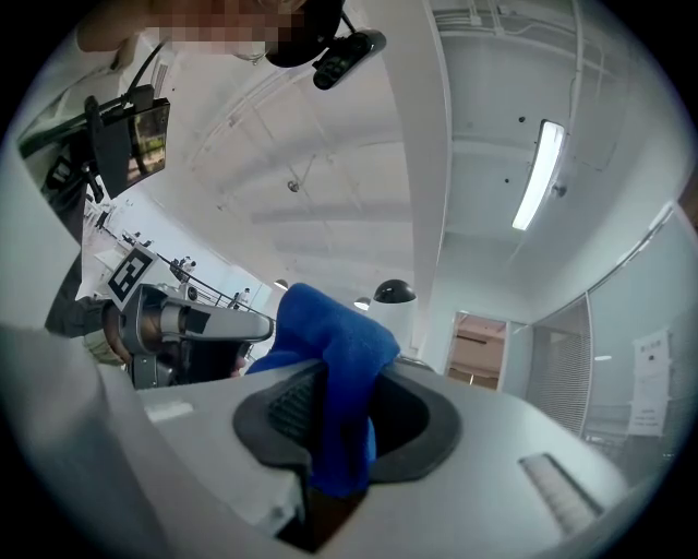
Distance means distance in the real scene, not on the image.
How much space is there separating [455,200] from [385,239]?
1394 millimetres

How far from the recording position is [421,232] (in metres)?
1.109

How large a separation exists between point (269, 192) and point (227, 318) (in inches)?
144.64

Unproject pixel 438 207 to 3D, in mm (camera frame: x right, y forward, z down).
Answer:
(533, 878, -420)

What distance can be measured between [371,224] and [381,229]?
0.667 feet

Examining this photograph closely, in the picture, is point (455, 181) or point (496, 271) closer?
point (455, 181)

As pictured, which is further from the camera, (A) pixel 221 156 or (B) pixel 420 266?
(A) pixel 221 156

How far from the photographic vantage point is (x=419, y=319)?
8.937 feet

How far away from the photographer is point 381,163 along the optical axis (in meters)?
1.934

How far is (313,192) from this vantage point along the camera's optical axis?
8.903ft

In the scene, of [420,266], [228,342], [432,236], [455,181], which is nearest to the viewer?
[228,342]

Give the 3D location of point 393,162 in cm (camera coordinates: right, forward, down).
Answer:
(55.8, 185.8, -151.0)

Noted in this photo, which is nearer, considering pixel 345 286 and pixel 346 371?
pixel 346 371

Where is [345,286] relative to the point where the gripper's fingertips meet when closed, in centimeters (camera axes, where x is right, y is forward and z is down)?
(-15.3, 491.3, 21.7)

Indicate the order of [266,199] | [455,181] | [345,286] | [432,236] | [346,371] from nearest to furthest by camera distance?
[346,371] < [432,236] < [455,181] < [266,199] < [345,286]

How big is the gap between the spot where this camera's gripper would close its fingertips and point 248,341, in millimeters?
82

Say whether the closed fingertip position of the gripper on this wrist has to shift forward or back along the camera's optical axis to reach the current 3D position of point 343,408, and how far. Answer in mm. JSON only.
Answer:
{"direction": "back", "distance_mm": 20}

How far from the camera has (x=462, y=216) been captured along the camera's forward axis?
2161mm

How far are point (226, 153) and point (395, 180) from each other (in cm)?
325.6

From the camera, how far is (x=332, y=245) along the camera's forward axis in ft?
12.299

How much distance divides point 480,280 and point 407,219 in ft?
5.188

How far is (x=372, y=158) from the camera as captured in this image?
1.916 m

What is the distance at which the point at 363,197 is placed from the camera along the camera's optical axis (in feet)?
8.202

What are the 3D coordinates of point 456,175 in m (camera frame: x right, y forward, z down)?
(1.371, 1.711, -1.327)

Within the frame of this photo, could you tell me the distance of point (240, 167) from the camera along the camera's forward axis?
2.569 m

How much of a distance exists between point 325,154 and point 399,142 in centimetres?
106.0

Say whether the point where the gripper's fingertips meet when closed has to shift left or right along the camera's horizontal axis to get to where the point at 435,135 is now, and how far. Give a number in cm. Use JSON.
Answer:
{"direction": "right", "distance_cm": 38.9}
